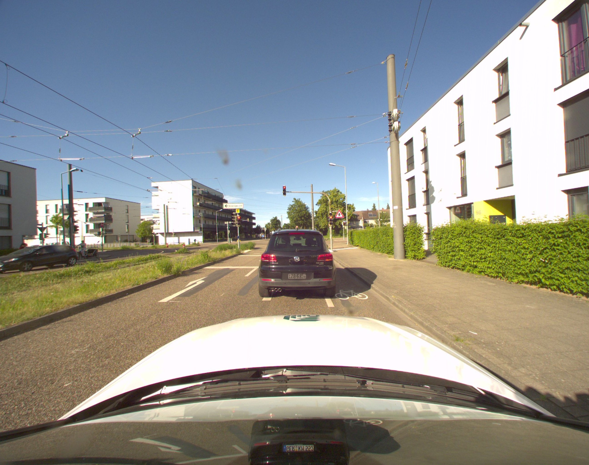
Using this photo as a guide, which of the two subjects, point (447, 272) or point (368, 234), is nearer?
point (447, 272)

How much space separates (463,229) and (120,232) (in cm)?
8015

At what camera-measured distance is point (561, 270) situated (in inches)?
175

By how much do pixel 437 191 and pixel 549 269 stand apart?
10.2 meters

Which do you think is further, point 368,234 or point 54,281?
point 368,234

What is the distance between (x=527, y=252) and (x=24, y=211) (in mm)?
35464

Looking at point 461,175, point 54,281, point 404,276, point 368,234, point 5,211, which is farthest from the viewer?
point 5,211

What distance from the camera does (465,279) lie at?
591 centimetres

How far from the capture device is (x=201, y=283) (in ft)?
22.4

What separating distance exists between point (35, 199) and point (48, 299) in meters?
27.6

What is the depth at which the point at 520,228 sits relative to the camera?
17.0ft

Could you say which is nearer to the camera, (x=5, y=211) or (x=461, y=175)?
(x=461, y=175)

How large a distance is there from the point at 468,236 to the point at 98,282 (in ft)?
38.5

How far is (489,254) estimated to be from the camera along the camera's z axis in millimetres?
6185

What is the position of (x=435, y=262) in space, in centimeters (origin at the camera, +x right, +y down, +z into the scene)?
(550, 125, 886)

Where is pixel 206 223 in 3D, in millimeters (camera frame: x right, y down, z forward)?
(-26862, -2230, 64000)

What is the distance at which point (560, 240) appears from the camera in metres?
4.42

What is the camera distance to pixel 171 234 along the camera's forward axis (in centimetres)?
5360

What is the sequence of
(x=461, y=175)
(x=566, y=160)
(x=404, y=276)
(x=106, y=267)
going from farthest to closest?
1. (x=461, y=175)
2. (x=106, y=267)
3. (x=566, y=160)
4. (x=404, y=276)

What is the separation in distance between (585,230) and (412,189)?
13.9 meters

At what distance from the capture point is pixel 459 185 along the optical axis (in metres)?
12.0

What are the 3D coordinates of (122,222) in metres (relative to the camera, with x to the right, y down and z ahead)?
(-51.51, -2.62, 64.54)

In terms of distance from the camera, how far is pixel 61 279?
338 inches
